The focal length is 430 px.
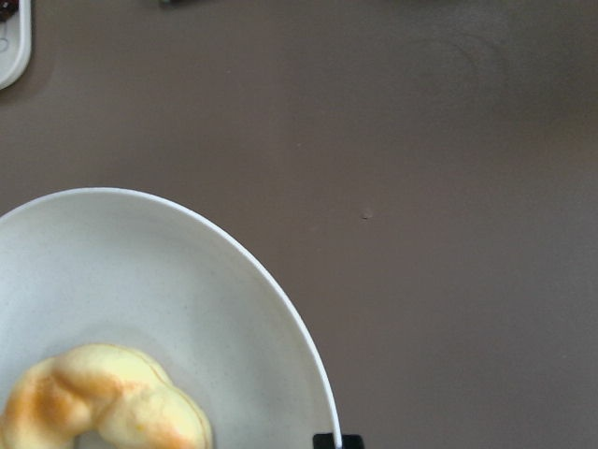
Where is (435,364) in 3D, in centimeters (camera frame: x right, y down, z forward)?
(7.3, 7.6, 23.3)

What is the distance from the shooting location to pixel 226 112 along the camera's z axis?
0.906 ft

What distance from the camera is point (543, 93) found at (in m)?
0.229

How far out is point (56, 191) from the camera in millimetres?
305

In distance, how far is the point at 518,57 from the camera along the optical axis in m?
0.233

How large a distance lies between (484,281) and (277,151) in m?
0.140

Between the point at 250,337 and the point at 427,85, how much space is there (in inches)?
6.62

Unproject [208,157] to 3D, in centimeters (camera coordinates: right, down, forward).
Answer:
(-5.9, -4.2, 27.7)

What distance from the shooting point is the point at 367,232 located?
24.8 cm

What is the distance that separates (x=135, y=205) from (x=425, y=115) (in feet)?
0.530

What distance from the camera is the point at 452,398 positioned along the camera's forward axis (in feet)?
0.752

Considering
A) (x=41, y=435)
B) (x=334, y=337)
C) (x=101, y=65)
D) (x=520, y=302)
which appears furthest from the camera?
(x=101, y=65)

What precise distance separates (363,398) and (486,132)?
6.35 inches

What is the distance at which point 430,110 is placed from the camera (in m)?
0.243

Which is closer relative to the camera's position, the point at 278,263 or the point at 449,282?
the point at 449,282

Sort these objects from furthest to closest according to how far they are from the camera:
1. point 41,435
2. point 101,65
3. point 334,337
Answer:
point 101,65 → point 334,337 → point 41,435

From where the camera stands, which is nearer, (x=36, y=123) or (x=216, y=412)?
(x=216, y=412)

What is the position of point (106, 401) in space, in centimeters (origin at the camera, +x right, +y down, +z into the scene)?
(-7.7, 7.2, 17.3)

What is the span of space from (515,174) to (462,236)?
0.043 m

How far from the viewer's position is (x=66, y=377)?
17.7cm

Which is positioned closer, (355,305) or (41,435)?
(41,435)

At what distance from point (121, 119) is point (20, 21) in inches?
4.82

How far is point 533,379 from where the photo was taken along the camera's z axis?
0.722ft
